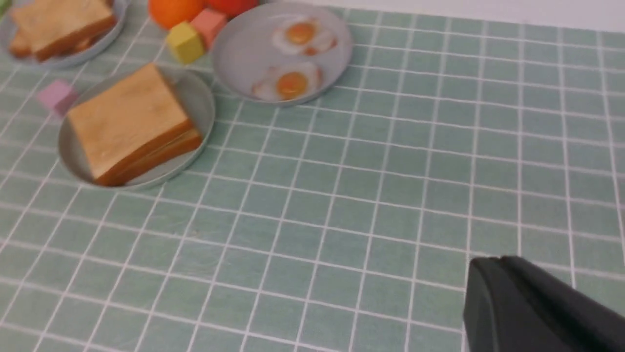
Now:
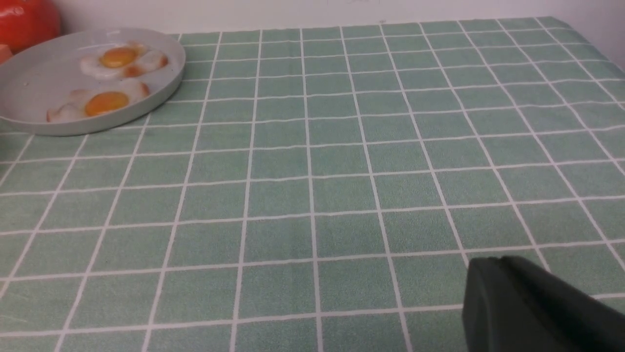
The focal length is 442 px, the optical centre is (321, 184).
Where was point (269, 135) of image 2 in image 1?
[403, 133]
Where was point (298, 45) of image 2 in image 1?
[443, 37]
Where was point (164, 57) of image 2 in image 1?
[334, 40]
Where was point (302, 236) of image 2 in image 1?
[412, 225]
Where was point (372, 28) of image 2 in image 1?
[512, 27]
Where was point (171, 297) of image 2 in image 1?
[328, 246]
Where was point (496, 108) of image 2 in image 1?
[593, 144]
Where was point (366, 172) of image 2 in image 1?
[468, 183]
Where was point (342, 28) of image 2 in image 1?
[485, 23]
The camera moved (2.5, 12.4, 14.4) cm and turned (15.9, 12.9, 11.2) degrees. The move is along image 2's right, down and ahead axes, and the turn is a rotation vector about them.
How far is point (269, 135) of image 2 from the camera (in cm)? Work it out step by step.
Same point in image 1: (403, 133)
Lens distortion: small
With the camera's turn undone = (403, 133) rotated by (-15.9, -12.9, -11.2) degrees = (303, 251)
Parallax in y = 251 - 135 = 116 px
Pixels from centre = 251 - 184 = 67 px
Depth = (focal length · move down - pixels from centre · move ahead) / parallax = (442 · 12.4 - 67 · 14.4) / 116 = (5480.8 - 964.8) / 116 = 4516 / 116 = 38.9 cm
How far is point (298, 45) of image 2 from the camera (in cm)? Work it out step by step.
Same point in image 1: (443, 37)
Lens distortion: small
With the camera's turn undone = (443, 37) rotated by (-15.9, -12.9, -11.2) degrees = (320, 157)
Parallax in y = 157 - 45 = 112 px
Pixels from centre = 157 - 184 = -27 px
Depth = (focal length · move down - pixels from centre · move ahead) / parallax = (442 · 12.4 - (-27) · 14.4) / 112 = (5480.8 - (-388.8)) / 112 = 5869.6 / 112 = 52.4 cm
